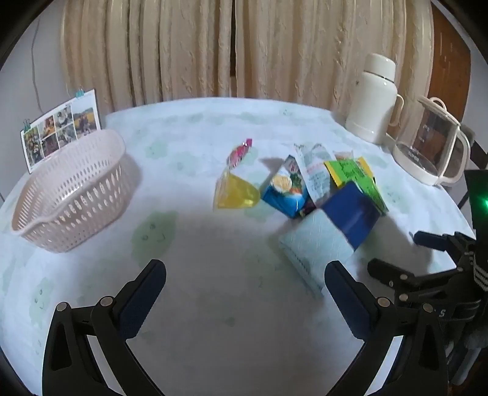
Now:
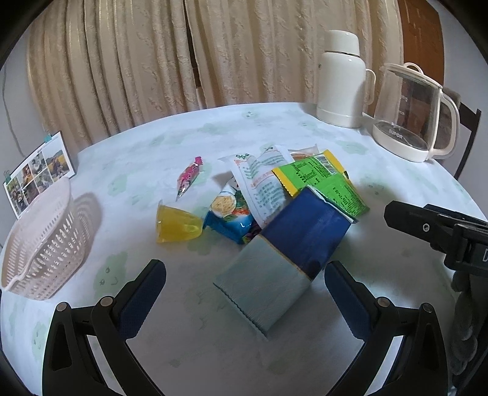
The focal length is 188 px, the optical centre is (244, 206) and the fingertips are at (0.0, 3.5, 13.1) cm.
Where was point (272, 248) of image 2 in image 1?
[329, 221]
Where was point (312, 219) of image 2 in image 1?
[356, 205]
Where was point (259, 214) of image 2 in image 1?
[312, 196]
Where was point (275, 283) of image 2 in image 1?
[331, 248]
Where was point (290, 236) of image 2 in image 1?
[342, 214]
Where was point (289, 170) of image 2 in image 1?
[336, 165]
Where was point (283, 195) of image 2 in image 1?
[329, 185]
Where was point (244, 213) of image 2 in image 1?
[299, 192]
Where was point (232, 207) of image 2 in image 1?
[289, 186]
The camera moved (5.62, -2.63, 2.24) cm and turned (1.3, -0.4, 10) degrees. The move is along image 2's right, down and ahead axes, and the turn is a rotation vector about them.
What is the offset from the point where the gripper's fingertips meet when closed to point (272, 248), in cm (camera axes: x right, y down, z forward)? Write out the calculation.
In image 1: (329, 221)
Lens distortion: too large to triangulate
Estimated depth ≈ 12.8 cm
Right of the camera = (x - centre x) × depth / focal length = (272 - 244) × 12.8 / 188 = 1.9 cm
Down from the camera = (y - centre y) × depth / focal length = (248 - 206) × 12.8 / 188 = 2.9 cm
Offset = (right, down, depth) - fingertips = (1.9, 2.9, 12.8) - (0.0, 3.5, 13.1) = (1.9, -0.6, -0.3) cm
Would closing now pinch that exact spot? yes
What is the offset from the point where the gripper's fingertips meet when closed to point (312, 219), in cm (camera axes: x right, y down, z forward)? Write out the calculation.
In image 1: (356, 205)
Lens distortion: too large to triangulate
Estimated depth ≈ 13.7 cm
Right of the camera ≈ 5.2 cm
Down from the camera ≈ 1.0 cm
Offset = (right, down, depth) - fingertips = (5.2, 1.0, 13.7) - (0.0, 3.5, 13.1) = (5.2, -2.5, 0.6) cm
Would closing now pinch that exact spot? no
